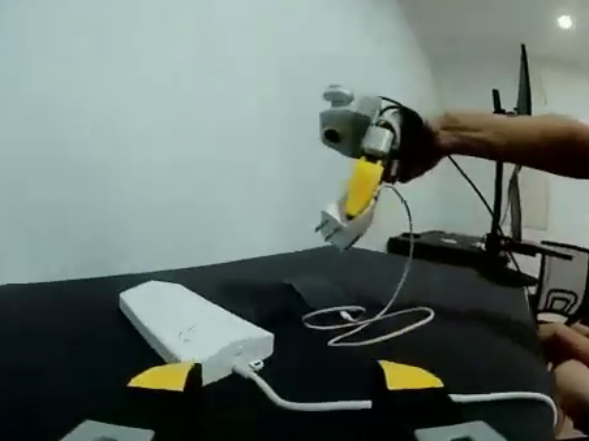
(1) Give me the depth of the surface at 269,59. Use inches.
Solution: 28.1 in, roughly.
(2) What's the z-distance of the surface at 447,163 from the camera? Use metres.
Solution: It's 2.215 m away.
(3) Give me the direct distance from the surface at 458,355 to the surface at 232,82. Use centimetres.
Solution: Best guess: 72.9 cm.
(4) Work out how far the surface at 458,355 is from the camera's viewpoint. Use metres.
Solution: Estimated at 0.255 m.
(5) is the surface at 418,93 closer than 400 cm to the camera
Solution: yes
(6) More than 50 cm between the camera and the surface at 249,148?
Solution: yes
